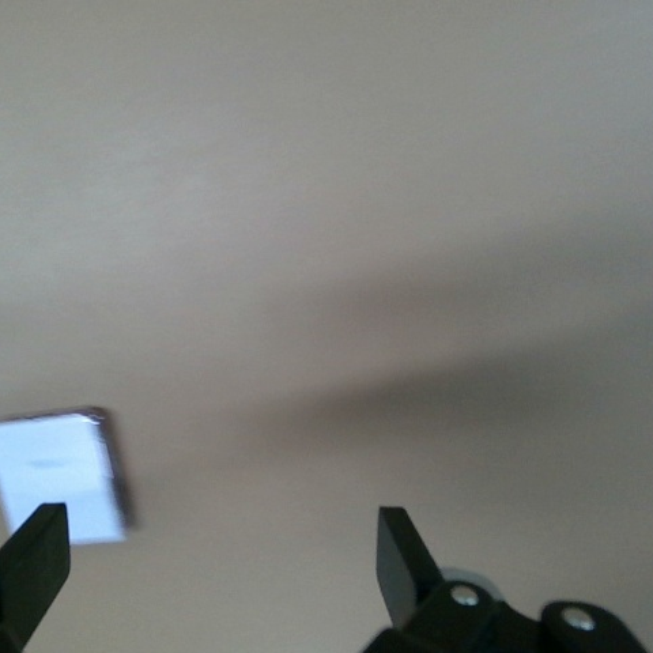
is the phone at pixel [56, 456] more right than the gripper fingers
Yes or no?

no

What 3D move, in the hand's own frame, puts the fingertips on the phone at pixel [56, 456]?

0.117 m to the left / 0.039 m down / 0.162 m forward

